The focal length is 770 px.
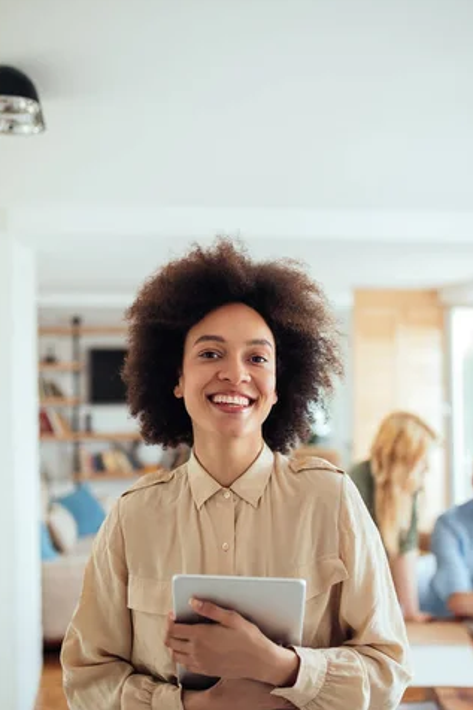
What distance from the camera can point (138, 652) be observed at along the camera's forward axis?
1.25 metres

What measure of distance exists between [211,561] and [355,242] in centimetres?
247

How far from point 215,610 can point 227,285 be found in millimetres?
525

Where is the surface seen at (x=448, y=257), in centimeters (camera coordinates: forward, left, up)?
(472, -130, 60)

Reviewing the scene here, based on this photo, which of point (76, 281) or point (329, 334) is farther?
point (76, 281)

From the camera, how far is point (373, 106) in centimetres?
211

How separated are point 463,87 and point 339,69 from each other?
0.35 meters

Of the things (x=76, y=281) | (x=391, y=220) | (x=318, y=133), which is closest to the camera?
(x=318, y=133)

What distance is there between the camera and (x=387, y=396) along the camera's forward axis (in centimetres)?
631

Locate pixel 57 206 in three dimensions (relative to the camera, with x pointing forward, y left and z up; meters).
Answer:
(3.21, 0.74, 0.61)

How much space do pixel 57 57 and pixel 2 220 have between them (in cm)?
155

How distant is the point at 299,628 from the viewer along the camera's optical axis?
3.74 feet

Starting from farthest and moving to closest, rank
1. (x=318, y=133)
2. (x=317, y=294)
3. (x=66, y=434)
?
(x=66, y=434) > (x=318, y=133) > (x=317, y=294)

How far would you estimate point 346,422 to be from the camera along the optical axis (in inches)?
351

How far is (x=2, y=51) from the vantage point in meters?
1.72

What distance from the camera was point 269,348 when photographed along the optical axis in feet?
4.18

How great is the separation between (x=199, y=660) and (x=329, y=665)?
0.19 metres

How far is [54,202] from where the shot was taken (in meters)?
3.20

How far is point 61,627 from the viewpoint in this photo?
4532mm

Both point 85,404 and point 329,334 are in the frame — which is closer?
point 329,334

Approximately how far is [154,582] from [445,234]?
264cm

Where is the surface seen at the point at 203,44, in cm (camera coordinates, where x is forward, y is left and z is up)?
(169, 7, 68)
